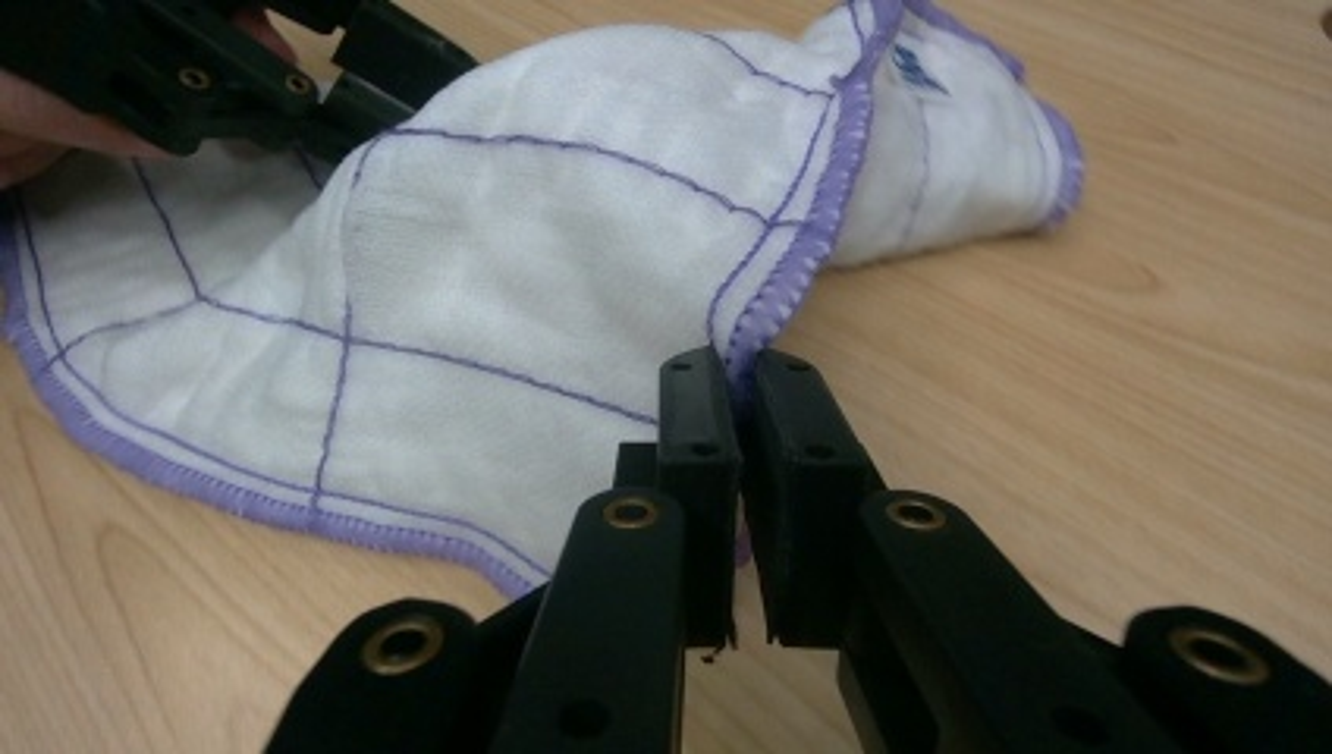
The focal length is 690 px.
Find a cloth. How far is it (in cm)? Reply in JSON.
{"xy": [353, 347], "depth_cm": 16.1}
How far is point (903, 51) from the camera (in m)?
0.191
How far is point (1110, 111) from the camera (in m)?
0.225
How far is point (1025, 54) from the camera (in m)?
0.244
